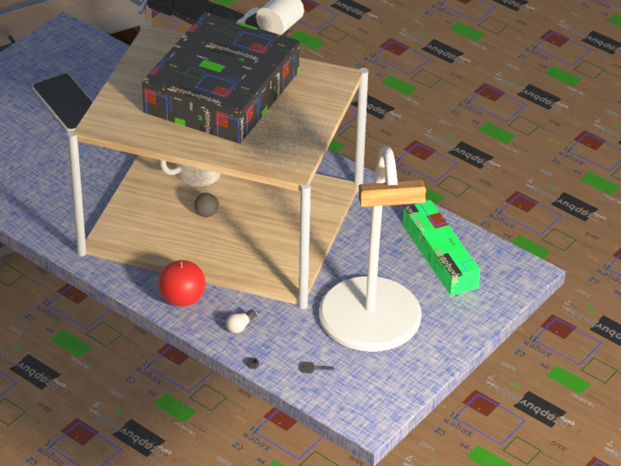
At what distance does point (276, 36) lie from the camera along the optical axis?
309.3cm

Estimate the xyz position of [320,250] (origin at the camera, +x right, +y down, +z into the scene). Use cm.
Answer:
(1.6, 2.8, 316.4)

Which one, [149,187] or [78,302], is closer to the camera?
[149,187]

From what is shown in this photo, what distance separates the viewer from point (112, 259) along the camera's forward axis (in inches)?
124.24

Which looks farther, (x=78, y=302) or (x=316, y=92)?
(x=78, y=302)

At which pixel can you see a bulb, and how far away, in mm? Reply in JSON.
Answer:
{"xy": [240, 321], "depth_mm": 3021}

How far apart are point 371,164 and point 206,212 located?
1.397m

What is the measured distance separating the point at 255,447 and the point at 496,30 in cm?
151.6

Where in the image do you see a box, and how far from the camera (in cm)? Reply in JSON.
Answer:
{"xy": [441, 248], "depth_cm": 313.2}

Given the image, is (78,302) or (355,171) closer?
(355,171)

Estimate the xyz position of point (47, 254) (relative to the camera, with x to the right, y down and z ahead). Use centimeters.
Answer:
(-42.0, 3.4, 316.5)

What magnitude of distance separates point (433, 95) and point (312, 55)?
0.329 meters

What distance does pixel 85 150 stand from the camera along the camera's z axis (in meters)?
3.361

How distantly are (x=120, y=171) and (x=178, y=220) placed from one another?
0.172m

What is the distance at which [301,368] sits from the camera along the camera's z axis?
2981 mm

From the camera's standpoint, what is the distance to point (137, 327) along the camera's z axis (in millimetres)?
4142

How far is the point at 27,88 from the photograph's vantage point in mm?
3486

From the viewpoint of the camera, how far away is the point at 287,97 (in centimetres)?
308.0

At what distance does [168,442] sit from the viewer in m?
3.903
